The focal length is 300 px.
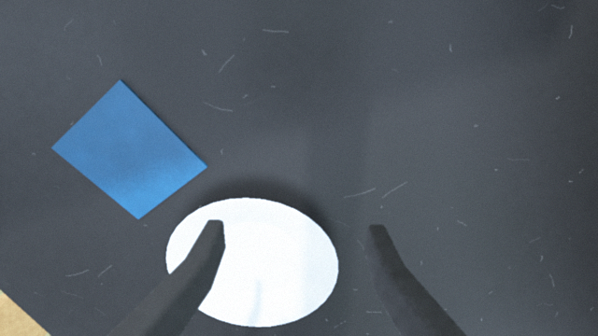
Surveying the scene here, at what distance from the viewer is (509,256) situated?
1.132 ft

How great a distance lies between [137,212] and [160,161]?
0.071 metres

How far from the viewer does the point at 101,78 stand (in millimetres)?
260

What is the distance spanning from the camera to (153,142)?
0.929 feet

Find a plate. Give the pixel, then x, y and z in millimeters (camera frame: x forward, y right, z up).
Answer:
(262, 261), at (348, -43, -110)

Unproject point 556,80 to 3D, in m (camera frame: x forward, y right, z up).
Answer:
(0.257, 0.223, 0.076)

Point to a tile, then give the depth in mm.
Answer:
(129, 151), 288 mm

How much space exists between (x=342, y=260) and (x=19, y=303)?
42.8 centimetres

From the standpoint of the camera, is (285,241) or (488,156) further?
(285,241)

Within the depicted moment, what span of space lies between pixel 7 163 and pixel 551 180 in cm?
55.1

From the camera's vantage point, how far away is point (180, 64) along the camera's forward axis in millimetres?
254

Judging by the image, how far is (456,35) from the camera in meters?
0.242

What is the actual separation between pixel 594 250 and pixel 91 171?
0.558m

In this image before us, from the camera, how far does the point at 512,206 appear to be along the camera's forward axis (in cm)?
31.5

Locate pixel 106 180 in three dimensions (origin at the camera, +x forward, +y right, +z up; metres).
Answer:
(0.302, -0.197, -0.013)

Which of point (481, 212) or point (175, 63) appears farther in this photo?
point (481, 212)

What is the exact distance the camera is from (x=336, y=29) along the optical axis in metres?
0.241

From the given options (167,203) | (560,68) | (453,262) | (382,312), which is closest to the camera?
(560,68)

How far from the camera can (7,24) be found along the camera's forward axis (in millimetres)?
242
